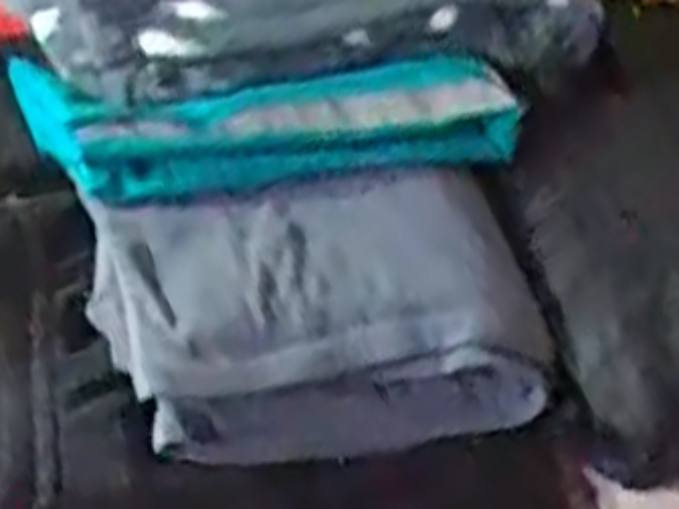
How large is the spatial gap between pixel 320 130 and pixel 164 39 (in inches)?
4.33

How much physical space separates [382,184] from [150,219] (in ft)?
0.441

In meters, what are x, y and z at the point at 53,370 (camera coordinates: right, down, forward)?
(-0.161, 0.065, 0.785)

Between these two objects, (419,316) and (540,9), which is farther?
(540,9)

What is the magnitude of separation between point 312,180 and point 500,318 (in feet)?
0.430

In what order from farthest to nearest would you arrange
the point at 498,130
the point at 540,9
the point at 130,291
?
the point at 540,9, the point at 498,130, the point at 130,291

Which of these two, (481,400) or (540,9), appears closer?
(481,400)

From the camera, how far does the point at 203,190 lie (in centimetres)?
78.0

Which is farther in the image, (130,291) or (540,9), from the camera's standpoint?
(540,9)

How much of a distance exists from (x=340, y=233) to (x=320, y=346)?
74mm

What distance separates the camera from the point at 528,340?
0.809 meters

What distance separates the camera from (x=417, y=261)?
0.792m

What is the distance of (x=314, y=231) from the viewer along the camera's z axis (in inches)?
31.05

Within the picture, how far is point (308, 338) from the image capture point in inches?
29.89

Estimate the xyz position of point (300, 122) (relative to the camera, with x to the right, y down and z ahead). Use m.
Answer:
(-0.022, -0.074, 0.796)

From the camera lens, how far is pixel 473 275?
0.789 meters

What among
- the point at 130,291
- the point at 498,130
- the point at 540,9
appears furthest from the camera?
the point at 540,9

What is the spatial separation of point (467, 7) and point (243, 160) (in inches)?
7.02

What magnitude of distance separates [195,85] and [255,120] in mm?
69

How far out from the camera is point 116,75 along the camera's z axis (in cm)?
86.2

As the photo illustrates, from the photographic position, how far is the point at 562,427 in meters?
0.833

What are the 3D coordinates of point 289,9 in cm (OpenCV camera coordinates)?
(-2.9, -14.3, 83.1)

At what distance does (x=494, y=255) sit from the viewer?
0.807 m
